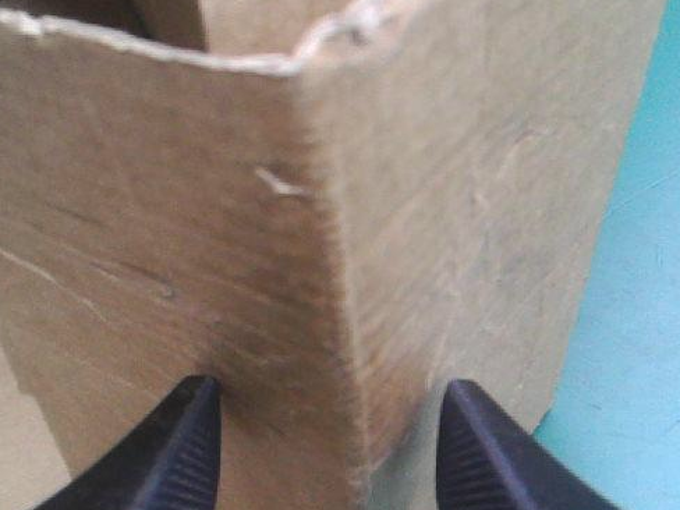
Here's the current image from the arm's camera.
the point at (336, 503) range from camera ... 12.2cm
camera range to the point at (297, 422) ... 11.1cm
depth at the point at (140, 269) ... 11.0cm
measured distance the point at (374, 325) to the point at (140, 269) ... 4.0cm
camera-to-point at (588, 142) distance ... 15.1cm
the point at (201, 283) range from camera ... 10.1cm
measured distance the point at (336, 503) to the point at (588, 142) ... 9.2cm
